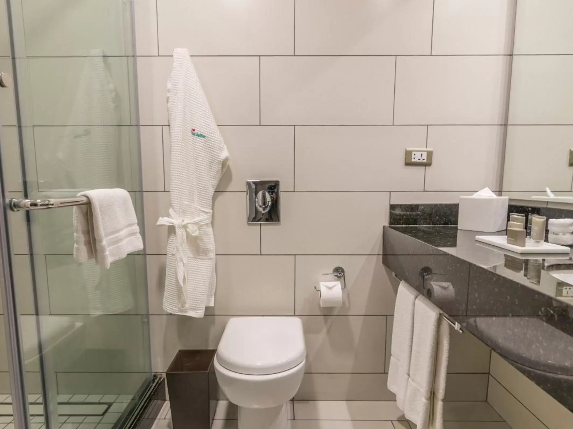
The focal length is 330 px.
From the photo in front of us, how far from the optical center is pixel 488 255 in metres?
1.03

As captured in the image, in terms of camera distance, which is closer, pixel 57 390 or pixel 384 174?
pixel 57 390

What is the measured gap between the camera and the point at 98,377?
1234mm

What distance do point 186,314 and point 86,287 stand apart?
49 cm

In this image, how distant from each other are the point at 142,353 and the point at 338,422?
1045mm

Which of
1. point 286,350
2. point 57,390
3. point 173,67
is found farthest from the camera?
point 173,67

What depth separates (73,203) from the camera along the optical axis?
1000 millimetres

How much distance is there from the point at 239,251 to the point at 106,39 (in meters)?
1.09

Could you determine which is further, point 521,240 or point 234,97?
point 234,97

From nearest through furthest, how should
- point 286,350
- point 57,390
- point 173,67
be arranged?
point 57,390 → point 286,350 → point 173,67

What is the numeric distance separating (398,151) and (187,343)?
149 cm

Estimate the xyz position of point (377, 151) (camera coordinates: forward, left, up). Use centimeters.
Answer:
(167, -45, 31)

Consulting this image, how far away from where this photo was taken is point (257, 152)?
1.64m

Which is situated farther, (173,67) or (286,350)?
(173,67)

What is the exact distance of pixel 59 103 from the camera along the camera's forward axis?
1.07m

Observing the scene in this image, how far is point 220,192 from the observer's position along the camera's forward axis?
165cm

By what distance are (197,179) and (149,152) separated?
306 millimetres

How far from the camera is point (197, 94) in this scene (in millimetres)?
1541

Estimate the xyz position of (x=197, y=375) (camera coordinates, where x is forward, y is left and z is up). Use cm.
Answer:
(148, 42, -76)

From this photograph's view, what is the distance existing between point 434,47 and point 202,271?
155 centimetres

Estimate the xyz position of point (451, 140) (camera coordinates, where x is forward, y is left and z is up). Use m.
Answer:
(1.68, -0.82, 0.36)

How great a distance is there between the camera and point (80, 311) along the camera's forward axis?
44.6 inches

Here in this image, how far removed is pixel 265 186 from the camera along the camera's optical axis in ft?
5.38
